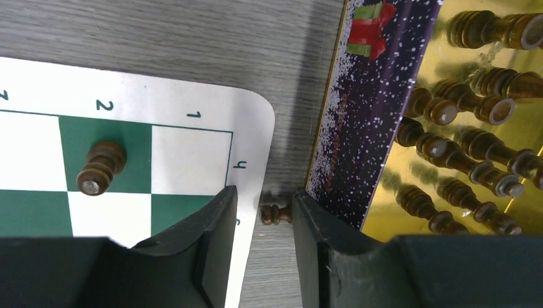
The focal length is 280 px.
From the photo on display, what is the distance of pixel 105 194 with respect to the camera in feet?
0.449

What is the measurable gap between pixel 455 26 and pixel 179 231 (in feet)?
0.481

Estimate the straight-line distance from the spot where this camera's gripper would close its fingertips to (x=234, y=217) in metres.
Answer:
0.026

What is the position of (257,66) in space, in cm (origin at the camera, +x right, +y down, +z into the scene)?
(-0.5, -4.2, 12.7)

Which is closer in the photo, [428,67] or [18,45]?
[18,45]

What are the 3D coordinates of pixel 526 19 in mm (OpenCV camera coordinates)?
(100, -54, 107)

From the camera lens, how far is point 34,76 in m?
0.108

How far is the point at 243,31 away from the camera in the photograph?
11.9 centimetres

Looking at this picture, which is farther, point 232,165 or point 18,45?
point 232,165

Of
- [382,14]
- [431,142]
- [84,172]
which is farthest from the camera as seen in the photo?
[431,142]

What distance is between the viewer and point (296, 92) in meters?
0.137

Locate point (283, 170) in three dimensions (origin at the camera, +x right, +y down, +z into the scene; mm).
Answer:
(8, 7, 155)

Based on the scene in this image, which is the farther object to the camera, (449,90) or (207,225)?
(449,90)

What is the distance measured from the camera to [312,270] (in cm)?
7.4

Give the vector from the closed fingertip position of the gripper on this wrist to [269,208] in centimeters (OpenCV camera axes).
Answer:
(0.4, 1.1, 0.9)

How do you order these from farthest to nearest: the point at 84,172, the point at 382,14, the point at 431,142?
the point at 431,142, the point at 84,172, the point at 382,14

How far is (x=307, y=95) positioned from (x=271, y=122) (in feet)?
0.073

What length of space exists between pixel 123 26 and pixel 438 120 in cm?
13.6

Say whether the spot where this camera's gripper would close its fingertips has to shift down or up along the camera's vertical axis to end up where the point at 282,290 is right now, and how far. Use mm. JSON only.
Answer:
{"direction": "down", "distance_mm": 78}

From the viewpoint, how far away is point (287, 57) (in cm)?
12.9

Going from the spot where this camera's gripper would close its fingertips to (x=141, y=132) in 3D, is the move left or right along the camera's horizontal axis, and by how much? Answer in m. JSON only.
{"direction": "left", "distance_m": 0.056}

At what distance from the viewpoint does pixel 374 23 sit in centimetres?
9.0

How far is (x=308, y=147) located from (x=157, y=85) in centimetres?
8.2

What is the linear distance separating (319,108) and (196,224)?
8.8 cm

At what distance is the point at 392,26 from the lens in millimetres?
83

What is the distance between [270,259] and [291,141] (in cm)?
8.5

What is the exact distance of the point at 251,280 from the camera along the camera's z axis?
0.188m
